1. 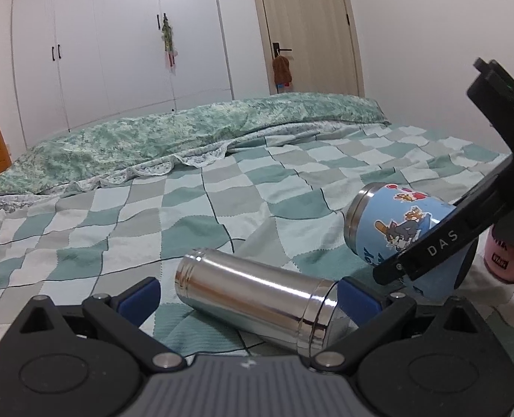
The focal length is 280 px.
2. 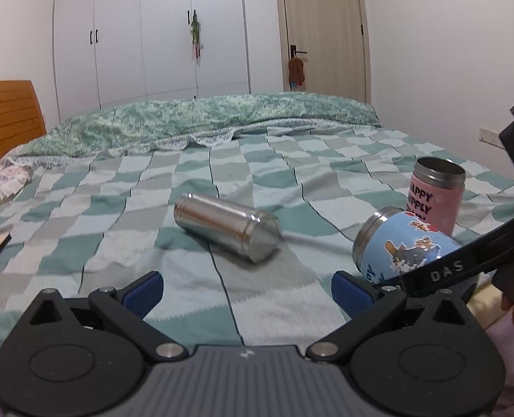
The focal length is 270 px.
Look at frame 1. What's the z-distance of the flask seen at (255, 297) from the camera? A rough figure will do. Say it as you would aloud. Twenty centimetres.
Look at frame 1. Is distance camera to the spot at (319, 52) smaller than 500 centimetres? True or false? True.
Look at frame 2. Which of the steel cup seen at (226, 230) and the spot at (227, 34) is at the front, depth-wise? The steel cup seen at (226, 230).
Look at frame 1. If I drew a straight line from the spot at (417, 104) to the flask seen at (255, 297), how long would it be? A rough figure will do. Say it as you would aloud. Two hundred twenty-four centimetres.
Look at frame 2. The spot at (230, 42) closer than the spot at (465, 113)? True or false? False.
